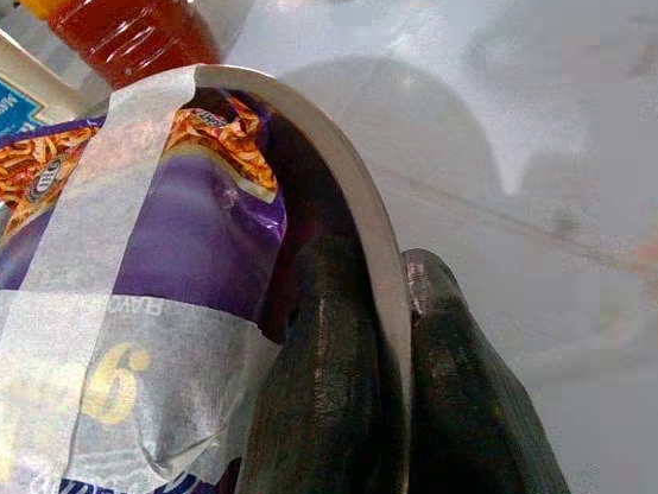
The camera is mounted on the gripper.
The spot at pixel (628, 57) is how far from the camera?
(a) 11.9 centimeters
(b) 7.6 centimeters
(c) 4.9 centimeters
(a) 11.9 centimeters
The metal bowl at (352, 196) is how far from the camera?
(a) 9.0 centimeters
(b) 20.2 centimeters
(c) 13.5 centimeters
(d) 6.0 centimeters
(a) 9.0 centimeters
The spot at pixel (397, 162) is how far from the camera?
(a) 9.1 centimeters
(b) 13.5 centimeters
(b) 13.5 centimeters
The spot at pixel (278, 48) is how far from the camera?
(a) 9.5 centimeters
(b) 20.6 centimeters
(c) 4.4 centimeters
(b) 20.6 centimeters
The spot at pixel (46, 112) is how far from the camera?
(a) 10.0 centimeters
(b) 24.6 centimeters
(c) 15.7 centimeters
(b) 24.6 centimeters
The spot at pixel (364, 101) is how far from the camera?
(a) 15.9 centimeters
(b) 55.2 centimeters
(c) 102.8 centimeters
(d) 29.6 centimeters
(a) 15.9 centimeters
